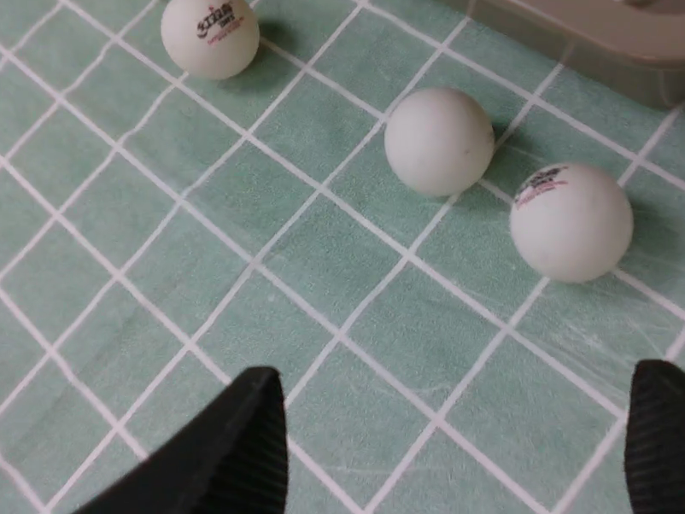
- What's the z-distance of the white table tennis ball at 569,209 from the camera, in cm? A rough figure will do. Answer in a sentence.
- The white table tennis ball at 569,209 appears at a camera distance of 24cm.
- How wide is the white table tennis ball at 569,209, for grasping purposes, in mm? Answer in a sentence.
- The real-world width of the white table tennis ball at 569,209 is close to 39mm.
